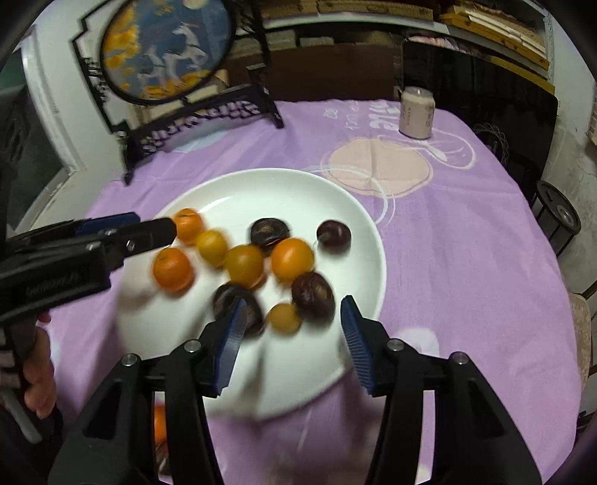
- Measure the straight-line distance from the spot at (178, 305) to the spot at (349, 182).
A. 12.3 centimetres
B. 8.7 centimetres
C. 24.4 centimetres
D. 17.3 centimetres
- C. 24.4 centimetres
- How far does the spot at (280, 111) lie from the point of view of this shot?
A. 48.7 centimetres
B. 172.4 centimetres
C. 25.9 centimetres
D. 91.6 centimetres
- A. 48.7 centimetres
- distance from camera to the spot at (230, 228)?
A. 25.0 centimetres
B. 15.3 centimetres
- A. 25.0 centimetres
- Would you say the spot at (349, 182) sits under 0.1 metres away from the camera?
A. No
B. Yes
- A. No
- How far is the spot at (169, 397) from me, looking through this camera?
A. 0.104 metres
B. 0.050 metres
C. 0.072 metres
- B. 0.050 metres
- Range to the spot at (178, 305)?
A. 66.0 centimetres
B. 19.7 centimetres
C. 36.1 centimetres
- B. 19.7 centimetres
